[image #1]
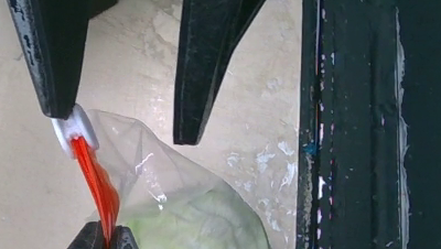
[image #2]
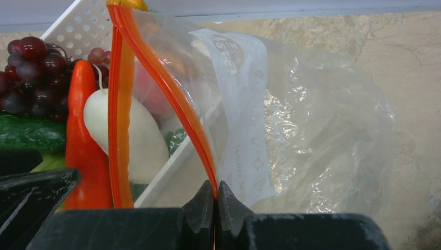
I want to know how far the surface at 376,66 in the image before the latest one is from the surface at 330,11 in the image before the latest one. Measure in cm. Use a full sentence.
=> The distance from the surface at 376,66 in the image before the latest one to the surface at 330,11 in the image before the latest one is 6.5 centimetres.
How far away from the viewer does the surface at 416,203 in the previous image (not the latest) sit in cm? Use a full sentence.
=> Measured from the camera, the surface at 416,203 in the previous image (not the latest) is 39.0 centimetres away.
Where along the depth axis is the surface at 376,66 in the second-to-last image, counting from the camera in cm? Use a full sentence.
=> The depth of the surface at 376,66 in the second-to-last image is 43.1 centimetres.
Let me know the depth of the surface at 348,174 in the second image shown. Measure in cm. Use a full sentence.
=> The surface at 348,174 in the second image shown lies at roughly 29.7 centimetres from the camera.
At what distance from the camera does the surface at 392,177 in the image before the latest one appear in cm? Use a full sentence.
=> The surface at 392,177 in the image before the latest one lies at roughly 39.7 centimetres from the camera.
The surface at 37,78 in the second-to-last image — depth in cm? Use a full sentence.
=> The surface at 37,78 in the second-to-last image has a depth from the camera of 11.7 centimetres.
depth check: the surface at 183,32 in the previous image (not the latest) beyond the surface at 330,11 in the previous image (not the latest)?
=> no
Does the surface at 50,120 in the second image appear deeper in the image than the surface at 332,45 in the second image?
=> no
